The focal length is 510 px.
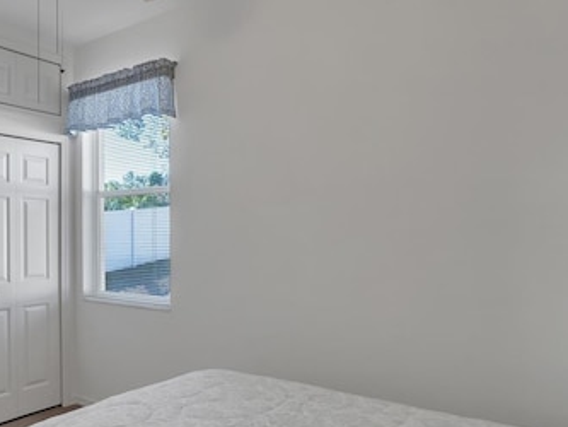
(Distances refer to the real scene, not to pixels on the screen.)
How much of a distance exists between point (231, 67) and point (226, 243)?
38.4 inches

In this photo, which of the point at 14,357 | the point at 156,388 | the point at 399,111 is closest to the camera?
the point at 156,388

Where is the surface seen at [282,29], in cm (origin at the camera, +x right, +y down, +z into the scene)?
(-3, -94, 268)

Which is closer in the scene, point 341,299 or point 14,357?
point 341,299

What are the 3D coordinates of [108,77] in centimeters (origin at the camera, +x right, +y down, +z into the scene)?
(-114, -88, 320)

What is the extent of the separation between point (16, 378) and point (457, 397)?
2.68 metres

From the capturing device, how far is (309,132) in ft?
8.48

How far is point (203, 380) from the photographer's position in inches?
82.9

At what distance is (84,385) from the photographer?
3452 mm

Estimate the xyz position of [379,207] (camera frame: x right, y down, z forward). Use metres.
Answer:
(0.41, -0.02, 2.39)

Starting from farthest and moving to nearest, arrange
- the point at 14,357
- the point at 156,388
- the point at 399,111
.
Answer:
the point at 14,357 → the point at 399,111 → the point at 156,388

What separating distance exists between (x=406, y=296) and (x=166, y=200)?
1.66 meters

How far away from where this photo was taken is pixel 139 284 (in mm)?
3370

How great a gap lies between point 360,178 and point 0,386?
2.61 metres

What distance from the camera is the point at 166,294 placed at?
3241 mm

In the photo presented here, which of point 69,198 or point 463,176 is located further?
point 69,198

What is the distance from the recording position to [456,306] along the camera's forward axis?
221cm

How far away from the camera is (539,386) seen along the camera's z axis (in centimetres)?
206

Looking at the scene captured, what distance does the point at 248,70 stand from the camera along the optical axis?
9.14ft

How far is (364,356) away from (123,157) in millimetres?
2112

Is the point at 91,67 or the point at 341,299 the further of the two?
the point at 91,67

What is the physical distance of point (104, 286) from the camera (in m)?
3.54

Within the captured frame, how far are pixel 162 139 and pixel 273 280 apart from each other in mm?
1261
